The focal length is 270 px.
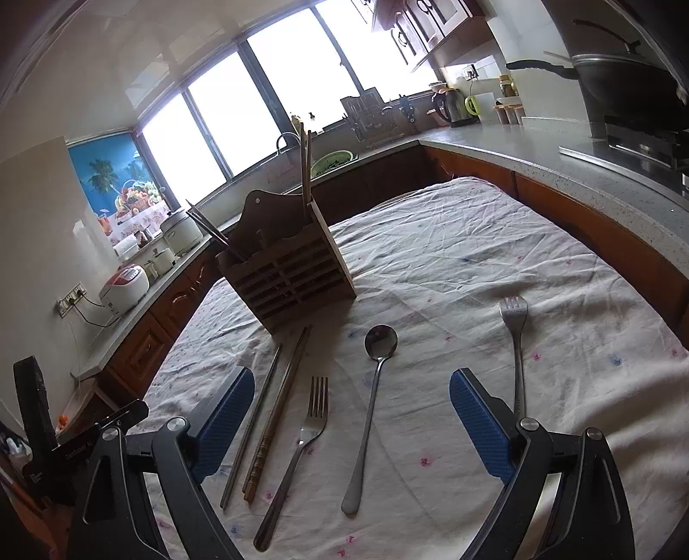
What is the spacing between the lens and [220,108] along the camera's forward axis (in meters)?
1.665

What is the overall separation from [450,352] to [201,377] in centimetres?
36.3

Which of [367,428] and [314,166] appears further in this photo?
[314,166]

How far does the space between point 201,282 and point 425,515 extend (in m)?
1.604

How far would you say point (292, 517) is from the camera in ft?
0.490

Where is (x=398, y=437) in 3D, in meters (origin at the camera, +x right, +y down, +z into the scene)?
(0.037, 0.108, 0.179)

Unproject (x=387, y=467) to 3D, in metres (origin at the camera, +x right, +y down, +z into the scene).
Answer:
(0.027, 0.124, 0.163)

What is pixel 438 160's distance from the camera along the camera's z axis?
41.10 inches

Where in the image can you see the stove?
[643, 146]

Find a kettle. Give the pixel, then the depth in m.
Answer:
(448, 106), 1.109 m

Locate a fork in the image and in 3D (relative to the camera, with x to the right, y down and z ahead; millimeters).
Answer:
[297,448], at (-46, 135, 204)

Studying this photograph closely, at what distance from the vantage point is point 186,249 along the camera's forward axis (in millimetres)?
1623

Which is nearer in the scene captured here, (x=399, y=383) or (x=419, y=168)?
(x=399, y=383)

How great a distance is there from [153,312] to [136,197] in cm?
145.9

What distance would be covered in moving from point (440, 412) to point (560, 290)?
6.78 inches

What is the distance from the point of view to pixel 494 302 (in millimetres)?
241

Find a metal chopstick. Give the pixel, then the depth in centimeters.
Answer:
[254,418], 25.4 centimeters

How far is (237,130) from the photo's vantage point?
1797mm

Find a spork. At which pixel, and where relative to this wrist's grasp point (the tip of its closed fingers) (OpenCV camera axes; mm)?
(517,345), offset (140, 5, 60)

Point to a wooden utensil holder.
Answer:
(287, 276)

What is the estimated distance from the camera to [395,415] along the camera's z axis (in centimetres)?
19.7

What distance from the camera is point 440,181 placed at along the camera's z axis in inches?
45.79
